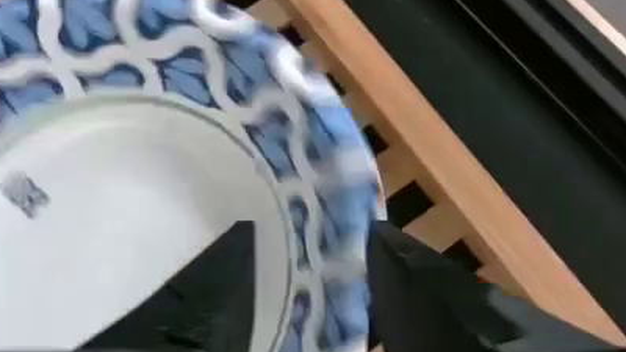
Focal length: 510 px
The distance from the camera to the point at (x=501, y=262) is 17 cm.
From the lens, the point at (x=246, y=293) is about 8 cm away.
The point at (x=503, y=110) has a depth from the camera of 19 cm.
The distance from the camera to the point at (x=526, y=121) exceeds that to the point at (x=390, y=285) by 10 cm.
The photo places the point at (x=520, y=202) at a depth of 18 cm.
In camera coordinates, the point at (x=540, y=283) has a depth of 16 cm.
